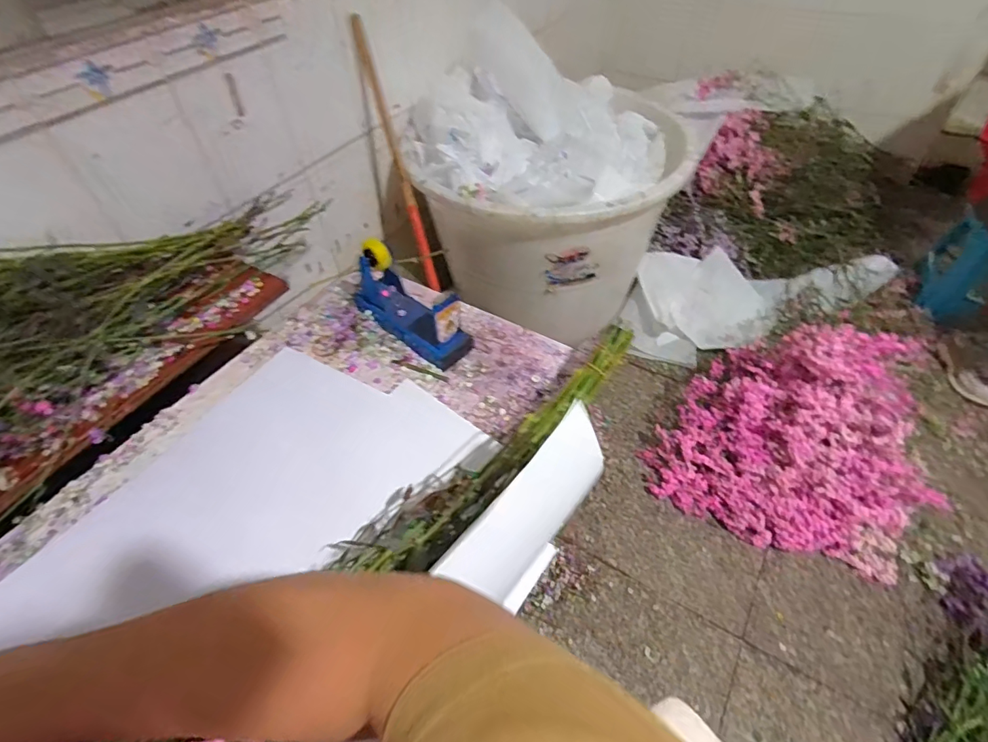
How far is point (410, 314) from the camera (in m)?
0.67
